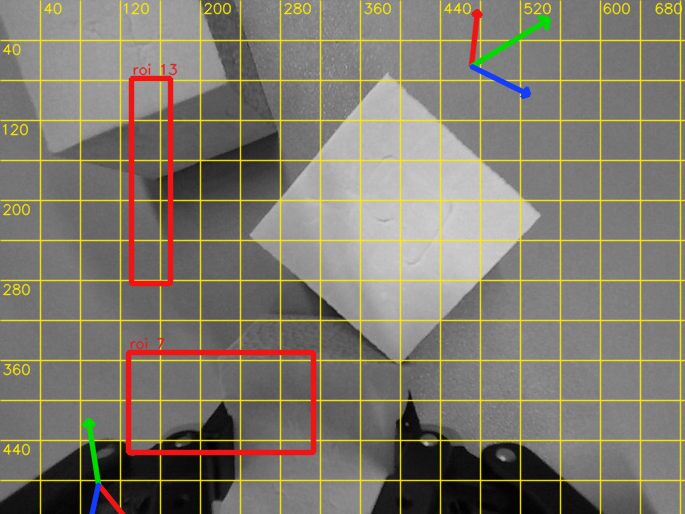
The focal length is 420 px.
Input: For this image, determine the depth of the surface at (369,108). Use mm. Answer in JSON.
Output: {"value_mm": 116}
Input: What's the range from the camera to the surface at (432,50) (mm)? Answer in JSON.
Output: {"value_mm": 171}
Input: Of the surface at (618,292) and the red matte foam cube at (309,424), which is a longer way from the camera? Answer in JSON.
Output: {"value": "surface at (618,292)"}
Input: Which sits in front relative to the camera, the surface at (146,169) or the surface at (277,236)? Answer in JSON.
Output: {"value": "surface at (277,236)"}
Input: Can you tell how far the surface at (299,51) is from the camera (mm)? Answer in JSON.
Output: {"value_mm": 174}
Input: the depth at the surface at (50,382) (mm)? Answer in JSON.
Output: {"value_mm": 196}
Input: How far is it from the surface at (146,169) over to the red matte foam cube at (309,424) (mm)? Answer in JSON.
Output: {"value_mm": 117}
